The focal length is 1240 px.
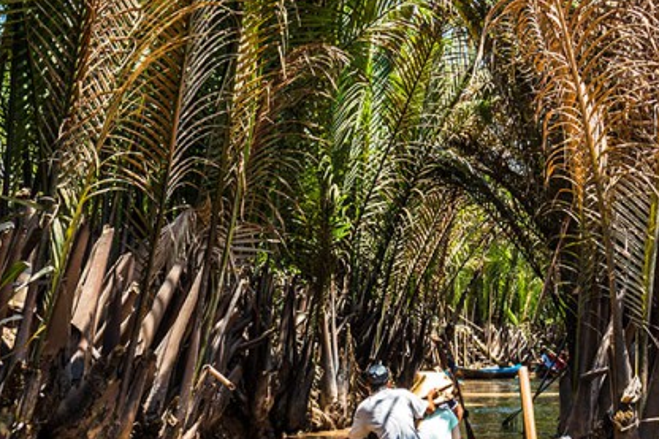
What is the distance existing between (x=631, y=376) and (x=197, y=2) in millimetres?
3394

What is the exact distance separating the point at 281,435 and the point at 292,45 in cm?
629

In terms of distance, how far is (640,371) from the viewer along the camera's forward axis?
6989 mm

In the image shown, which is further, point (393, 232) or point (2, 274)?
point (393, 232)

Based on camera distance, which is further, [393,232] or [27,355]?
[393,232]

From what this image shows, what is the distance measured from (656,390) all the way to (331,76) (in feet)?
14.5

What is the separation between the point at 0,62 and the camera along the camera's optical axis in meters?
8.59

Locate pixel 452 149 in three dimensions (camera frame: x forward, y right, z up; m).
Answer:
(9.15, 0.91, 0.52)

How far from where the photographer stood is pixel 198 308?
10.3 metres

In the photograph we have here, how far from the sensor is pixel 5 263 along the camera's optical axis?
24.5 feet

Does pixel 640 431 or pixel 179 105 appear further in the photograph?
pixel 179 105

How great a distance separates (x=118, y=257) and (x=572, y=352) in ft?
11.9

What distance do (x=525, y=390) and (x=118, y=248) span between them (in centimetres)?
432

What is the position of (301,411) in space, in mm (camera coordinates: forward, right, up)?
(15137, -318, -2307)

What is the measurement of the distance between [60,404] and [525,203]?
3554mm

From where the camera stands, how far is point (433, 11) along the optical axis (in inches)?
403

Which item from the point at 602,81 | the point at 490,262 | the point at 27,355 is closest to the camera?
the point at 602,81

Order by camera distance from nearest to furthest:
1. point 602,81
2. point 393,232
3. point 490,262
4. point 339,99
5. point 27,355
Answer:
point 602,81
point 27,355
point 339,99
point 393,232
point 490,262

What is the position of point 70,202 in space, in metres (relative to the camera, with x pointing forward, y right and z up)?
(8.09, -1.63, 0.11)

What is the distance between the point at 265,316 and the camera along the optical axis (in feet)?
44.8

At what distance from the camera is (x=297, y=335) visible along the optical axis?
15.1m

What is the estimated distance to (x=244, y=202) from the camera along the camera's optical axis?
10977 mm

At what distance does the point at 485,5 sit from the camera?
8583 mm
